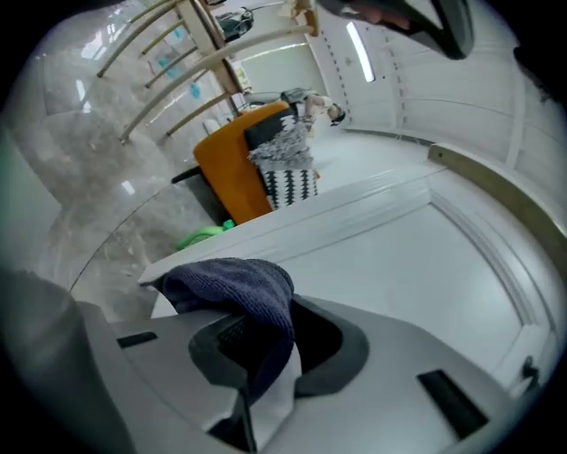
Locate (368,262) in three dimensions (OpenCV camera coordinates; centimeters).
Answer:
(8.4, 3.3, 11.9)

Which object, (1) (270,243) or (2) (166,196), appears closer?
(1) (270,243)

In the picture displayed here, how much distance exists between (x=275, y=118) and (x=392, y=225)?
1.584 ft

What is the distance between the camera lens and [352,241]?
140mm

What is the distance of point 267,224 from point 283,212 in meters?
0.033

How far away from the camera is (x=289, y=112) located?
0.386 meters

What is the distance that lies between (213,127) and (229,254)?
53.29 inches

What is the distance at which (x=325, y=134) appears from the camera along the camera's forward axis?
122.29 inches

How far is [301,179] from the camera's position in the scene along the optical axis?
0.509 metres

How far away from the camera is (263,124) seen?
391 millimetres

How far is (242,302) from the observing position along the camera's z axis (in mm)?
71

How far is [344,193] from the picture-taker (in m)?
0.199

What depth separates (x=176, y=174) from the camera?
53.5cm

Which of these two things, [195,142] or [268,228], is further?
[195,142]

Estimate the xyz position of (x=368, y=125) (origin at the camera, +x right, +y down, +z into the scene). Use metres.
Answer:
(1.954, -2.393, 2.328)

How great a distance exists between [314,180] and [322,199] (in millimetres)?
391

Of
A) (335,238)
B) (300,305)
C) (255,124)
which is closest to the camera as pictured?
(300,305)
